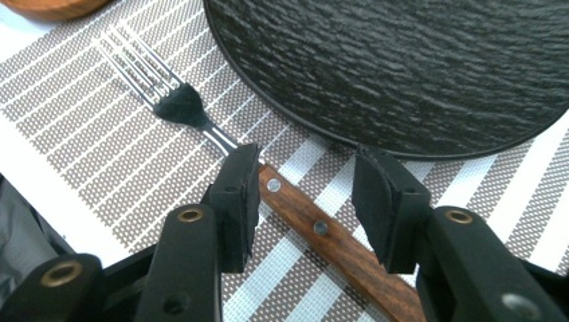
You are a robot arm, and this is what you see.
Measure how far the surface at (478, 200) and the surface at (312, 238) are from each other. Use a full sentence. The segment joining the surface at (478, 200) and the surface at (312, 238) has a length of 8.7 centimeters.
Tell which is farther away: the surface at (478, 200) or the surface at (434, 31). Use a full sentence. Comparing the surface at (478, 200) with the surface at (434, 31), the object at greater depth is the surface at (434, 31).
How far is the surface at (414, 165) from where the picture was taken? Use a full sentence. The distance between the lens and the surface at (414, 165) is 14.7 centimeters.
